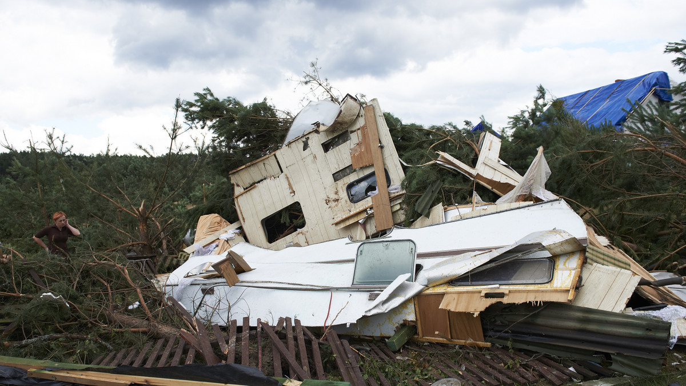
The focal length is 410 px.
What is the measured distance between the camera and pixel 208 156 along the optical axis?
8344 mm

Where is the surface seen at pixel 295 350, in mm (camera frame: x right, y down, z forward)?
(-472, 1556, 4027)

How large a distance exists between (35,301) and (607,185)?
26.0 ft

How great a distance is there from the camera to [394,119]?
808 cm

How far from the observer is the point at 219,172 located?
8.65 meters

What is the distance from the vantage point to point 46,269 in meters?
5.39

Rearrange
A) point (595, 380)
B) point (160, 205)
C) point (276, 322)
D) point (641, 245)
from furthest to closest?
point (160, 205), point (641, 245), point (276, 322), point (595, 380)

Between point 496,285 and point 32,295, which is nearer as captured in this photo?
point 496,285

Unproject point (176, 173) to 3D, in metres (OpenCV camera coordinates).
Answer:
(-3.41, -0.39, 8.34)

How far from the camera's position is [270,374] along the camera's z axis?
3791mm

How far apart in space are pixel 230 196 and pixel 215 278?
3273 millimetres

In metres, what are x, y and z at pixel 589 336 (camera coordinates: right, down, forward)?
(2.23, 1.29, 3.68)

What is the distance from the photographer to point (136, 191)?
955cm

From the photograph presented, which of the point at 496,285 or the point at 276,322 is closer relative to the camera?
the point at 496,285

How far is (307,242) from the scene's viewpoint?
25.1 feet

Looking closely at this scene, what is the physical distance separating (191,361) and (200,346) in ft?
0.70

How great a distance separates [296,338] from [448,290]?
1.65 metres

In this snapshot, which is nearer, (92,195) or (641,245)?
(641,245)

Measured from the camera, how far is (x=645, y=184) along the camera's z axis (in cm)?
641

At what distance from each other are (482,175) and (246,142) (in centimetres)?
487

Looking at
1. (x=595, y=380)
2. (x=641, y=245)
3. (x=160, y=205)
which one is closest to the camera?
(x=595, y=380)

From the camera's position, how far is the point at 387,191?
7070mm

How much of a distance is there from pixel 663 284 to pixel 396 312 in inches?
108
